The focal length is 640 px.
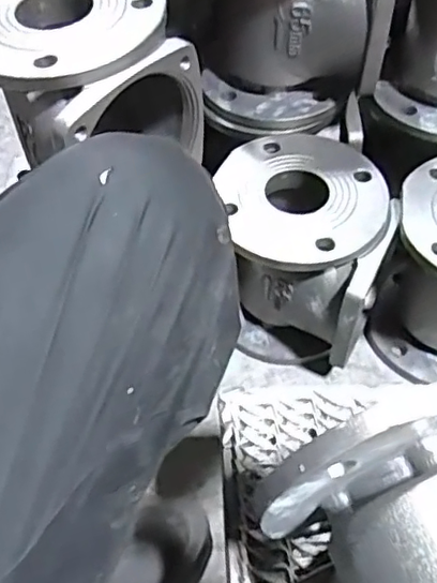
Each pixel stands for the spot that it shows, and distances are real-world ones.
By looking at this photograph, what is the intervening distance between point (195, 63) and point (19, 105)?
149mm

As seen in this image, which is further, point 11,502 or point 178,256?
point 178,256

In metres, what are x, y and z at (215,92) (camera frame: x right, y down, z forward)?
(-0.003, -0.226, 0.719)

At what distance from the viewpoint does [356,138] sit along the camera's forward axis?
2.369 feet

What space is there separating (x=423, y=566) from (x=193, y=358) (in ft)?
0.490

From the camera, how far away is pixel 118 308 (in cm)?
31.8

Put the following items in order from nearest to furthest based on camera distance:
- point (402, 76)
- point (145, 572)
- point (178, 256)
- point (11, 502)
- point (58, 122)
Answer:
point (11, 502) → point (178, 256) → point (58, 122) → point (145, 572) → point (402, 76)

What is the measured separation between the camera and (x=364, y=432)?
1.014 ft

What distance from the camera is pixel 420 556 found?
307 millimetres

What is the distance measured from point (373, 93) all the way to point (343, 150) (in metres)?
0.065

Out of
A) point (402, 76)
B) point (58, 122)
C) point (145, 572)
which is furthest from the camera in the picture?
point (402, 76)

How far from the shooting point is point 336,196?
0.640 meters

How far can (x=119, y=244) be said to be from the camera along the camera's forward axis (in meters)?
0.319

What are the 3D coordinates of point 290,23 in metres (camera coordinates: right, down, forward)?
(0.070, -0.260, 0.617)

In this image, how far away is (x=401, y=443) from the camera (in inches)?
12.92

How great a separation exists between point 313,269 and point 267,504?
0.997 ft

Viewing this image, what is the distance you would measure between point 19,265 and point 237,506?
0.259 m

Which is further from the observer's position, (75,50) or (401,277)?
(401,277)

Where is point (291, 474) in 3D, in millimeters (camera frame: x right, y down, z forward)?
(36, 91, 328)

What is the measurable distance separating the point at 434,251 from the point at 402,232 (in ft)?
0.122

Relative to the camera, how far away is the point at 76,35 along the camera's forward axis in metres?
0.480

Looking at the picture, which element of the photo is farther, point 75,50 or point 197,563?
point 197,563

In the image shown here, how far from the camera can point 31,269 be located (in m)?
0.312
